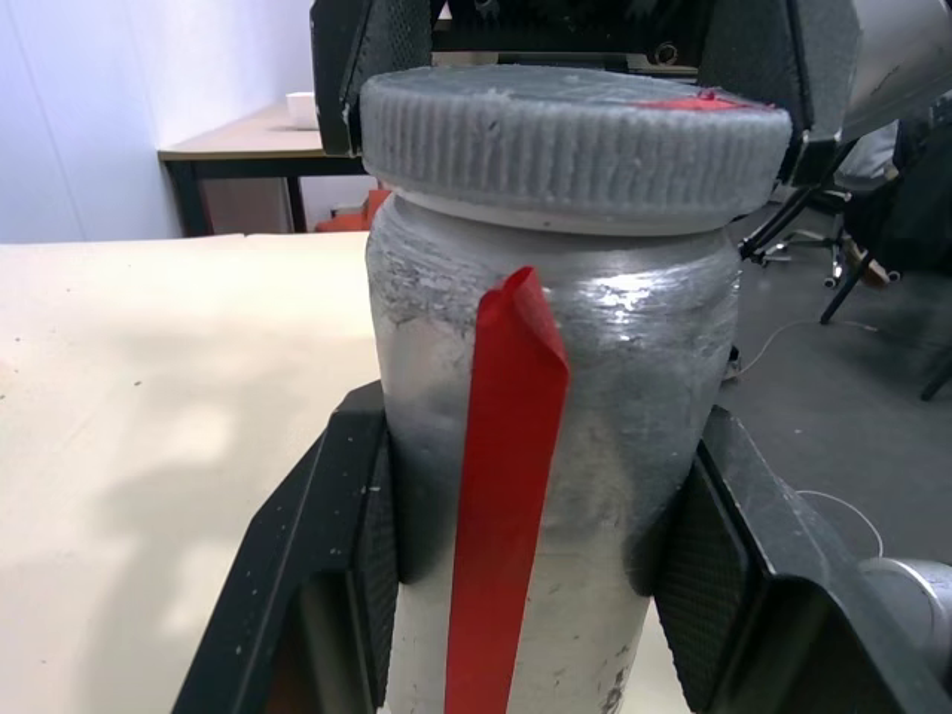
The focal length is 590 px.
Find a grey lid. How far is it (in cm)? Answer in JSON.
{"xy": [716, 164], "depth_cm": 5.6}
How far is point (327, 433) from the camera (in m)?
0.074
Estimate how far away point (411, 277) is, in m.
0.063
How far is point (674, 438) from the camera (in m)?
0.066
